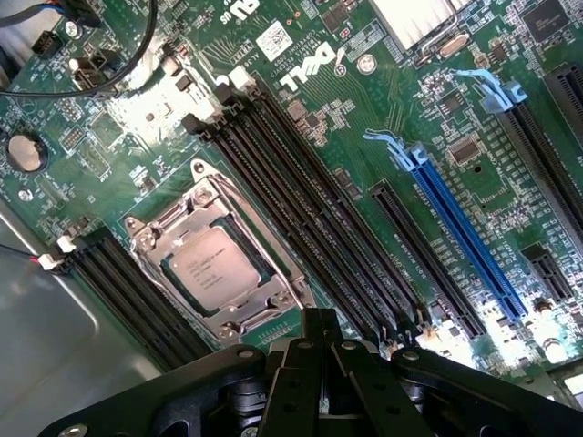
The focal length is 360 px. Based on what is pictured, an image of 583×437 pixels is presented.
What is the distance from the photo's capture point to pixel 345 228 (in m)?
0.178

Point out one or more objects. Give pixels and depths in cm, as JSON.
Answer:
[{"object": "board", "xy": [383, 101], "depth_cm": 15.7}, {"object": "cpu", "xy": [217, 269], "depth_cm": 19.3}]

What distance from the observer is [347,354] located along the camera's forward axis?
4.08 inches

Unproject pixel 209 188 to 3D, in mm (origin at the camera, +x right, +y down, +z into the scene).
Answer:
(-41, -18, 182)

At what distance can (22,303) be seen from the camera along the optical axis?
0.198 m

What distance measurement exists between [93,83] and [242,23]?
76 millimetres

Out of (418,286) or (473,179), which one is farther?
(418,286)

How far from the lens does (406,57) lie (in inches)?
5.87

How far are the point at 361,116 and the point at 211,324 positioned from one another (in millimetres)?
141

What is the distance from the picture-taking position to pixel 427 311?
184 millimetres

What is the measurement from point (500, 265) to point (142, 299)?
0.649 ft

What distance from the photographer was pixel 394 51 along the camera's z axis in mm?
149

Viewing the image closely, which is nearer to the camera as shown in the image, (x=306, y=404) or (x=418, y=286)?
(x=306, y=404)

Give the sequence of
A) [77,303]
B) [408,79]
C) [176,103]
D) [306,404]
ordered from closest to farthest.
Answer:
[306,404] → [408,79] → [176,103] → [77,303]

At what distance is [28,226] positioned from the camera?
0.726 feet

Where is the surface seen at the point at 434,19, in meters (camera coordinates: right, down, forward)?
(0.055, -0.077, 0.135)

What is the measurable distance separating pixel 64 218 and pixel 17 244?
3.2 centimetres

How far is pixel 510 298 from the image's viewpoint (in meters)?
0.164
